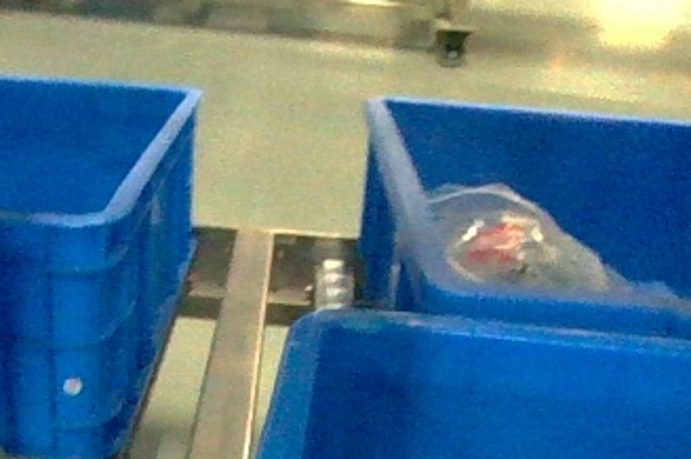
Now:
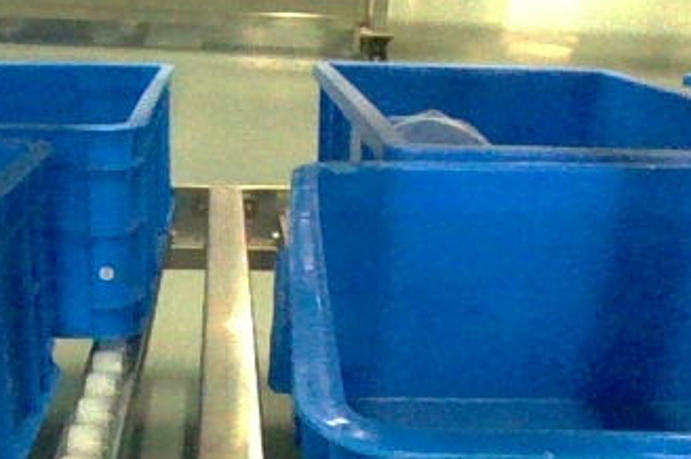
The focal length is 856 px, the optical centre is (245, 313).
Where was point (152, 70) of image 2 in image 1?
[176, 98]
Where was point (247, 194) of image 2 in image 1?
[280, 239]
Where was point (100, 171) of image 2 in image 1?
[64, 273]
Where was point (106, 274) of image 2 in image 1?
[72, 388]
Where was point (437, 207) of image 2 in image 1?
[479, 382]
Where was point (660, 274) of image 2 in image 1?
out of view
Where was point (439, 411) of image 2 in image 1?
out of view
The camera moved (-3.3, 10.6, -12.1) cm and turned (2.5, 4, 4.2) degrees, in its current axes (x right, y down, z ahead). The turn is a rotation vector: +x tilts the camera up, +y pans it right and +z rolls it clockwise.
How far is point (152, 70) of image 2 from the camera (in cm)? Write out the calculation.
Same point in image 1: (176, 98)
Lens distortion: small
Corrected for the turn = (176, 98) rotated by (-2.5, -4, -4.2) degrees = (102, 143)
Shift in y = 143 - 70 = 73 px
Pixels from centre = 143 - 313 = -170 px
Depth = (focal length * move down - pixels from centre * move ahead) / shift = (856 * 10.6 - (-170) * (-12.1)) / 73 = (9073.6 - 2057) / 73 = 7016.6 / 73 = 96.1 cm
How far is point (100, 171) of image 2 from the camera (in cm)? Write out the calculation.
Same point in image 1: (64, 273)
Lens distortion: small
Corrected for the turn = (64, 273) rotated by (-2.5, -4, -4.2) degrees = (0, 326)
Shift in y = 326 - 171 = 155 px
Pixels from centre = 326 - 313 = 13 px
Depth = (focal length * move down - pixels from centre * move ahead) / shift = (856 * 10.6 - 13 * (-12.1)) / 155 = (9073.6 - (-157.3)) / 155 = 9230.9 / 155 = 59.6 cm
